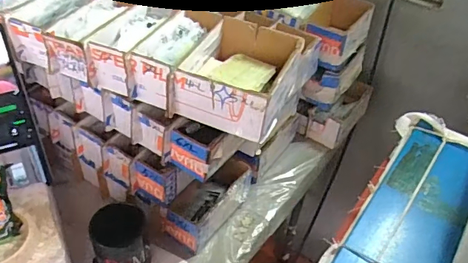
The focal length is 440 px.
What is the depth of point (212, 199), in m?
0.697
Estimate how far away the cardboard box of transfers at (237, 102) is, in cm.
60.7
